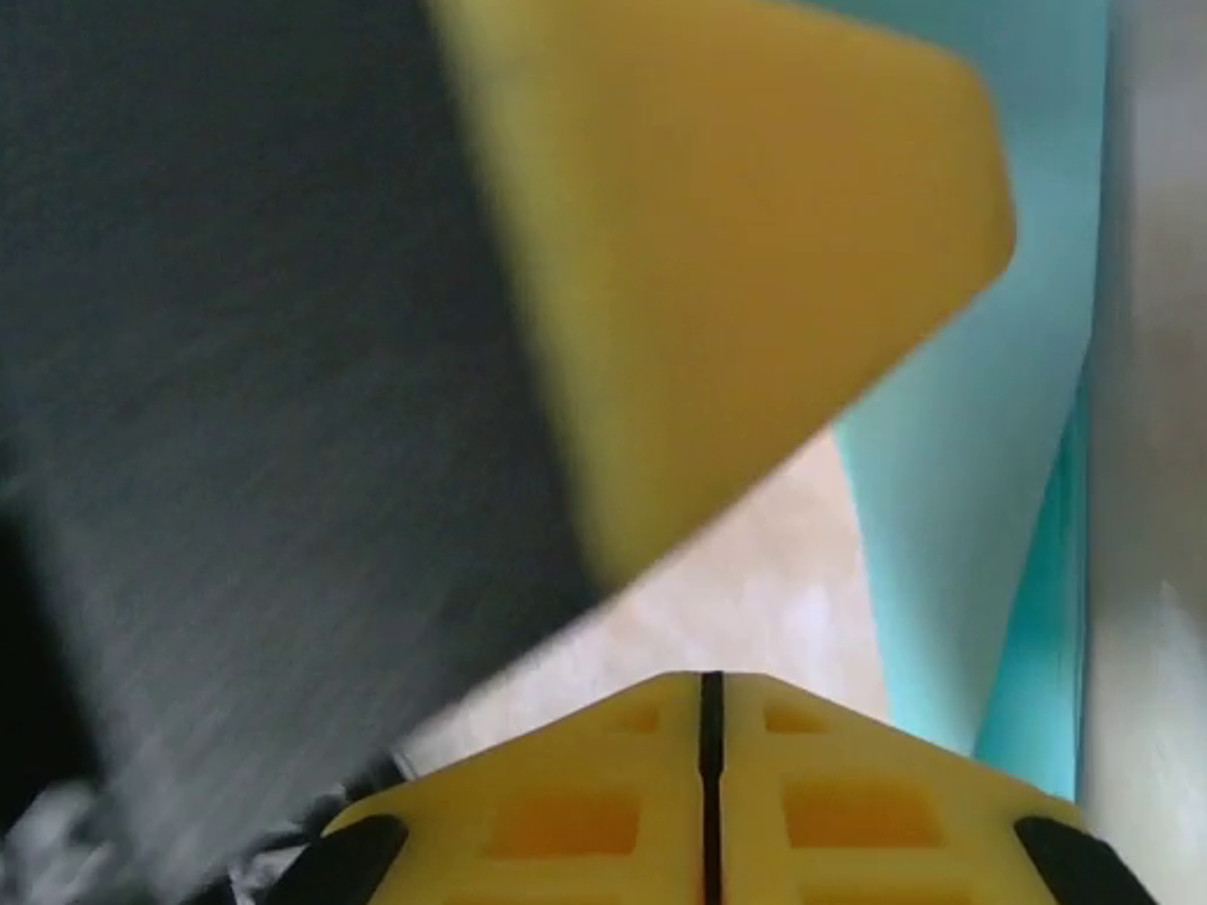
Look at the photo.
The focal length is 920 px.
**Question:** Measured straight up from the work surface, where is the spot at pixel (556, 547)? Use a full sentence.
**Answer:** The spot at pixel (556, 547) is 6.7 centimeters above the work surface.

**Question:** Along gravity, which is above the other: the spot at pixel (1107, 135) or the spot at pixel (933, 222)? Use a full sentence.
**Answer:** The one that's higher is the spot at pixel (933, 222).

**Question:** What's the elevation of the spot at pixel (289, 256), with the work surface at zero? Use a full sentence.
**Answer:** Relative to the work surface, the height of the spot at pixel (289, 256) is 7.5 centimeters.

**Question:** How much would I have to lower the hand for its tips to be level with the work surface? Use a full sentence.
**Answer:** The fingertips are 3.9 centimeters off the work surface.

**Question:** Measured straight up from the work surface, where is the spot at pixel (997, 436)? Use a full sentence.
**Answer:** Relative to the work surface, the height of the spot at pixel (997, 436) is 0.0 centimeters.

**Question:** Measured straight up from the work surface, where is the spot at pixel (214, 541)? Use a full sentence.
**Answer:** The spot at pixel (214, 541) is 8.1 centimeters above the work surface.

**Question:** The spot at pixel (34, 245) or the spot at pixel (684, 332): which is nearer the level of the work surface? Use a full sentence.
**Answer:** The one that's lower is the spot at pixel (684, 332).

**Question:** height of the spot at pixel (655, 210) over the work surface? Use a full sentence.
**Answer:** The spot at pixel (655, 210) is 5.9 centimeters above the work surface.

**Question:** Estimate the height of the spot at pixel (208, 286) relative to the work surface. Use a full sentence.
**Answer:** Measured up from the work surface, the spot at pixel (208, 286) is at 7.9 centimeters.

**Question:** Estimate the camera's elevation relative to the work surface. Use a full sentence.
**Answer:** The lens's height over the work surface is 8.5 centimeters.

